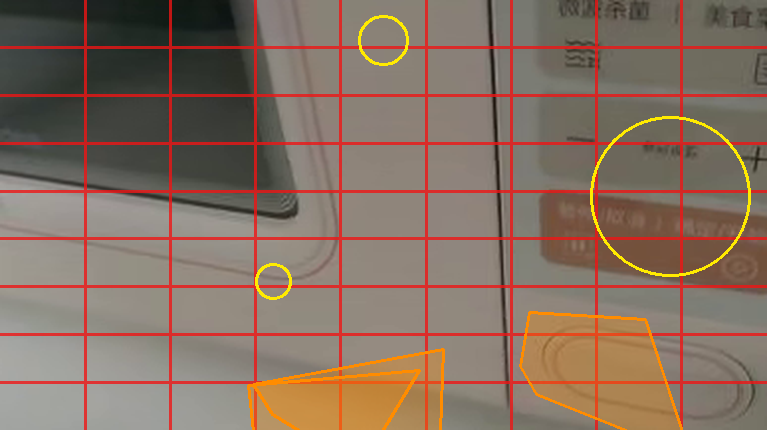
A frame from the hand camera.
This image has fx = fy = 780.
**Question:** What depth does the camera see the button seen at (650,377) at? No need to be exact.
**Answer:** The button seen at (650,377) sits about 0.22m away.

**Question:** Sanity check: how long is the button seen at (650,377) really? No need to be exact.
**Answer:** Probably 0.06m.

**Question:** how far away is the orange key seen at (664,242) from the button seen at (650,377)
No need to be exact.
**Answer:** 0.05m or so.

